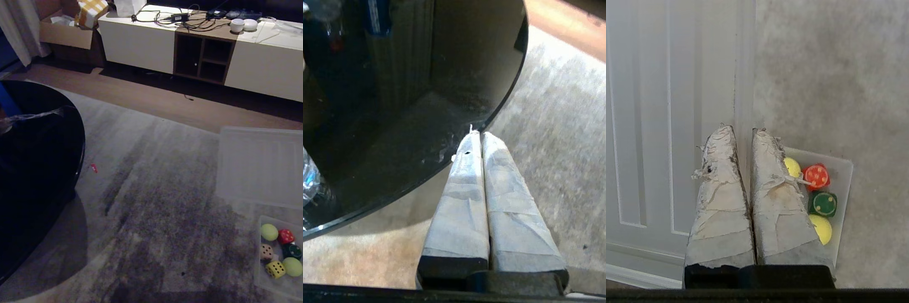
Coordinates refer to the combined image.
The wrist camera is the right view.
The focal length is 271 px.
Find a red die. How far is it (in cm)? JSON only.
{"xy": [816, 175], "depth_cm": 57.7}
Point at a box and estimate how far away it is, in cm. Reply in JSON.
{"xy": [846, 168], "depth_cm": 55.2}
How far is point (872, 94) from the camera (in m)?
0.645
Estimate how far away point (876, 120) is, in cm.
63.3
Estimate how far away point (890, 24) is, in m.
0.671
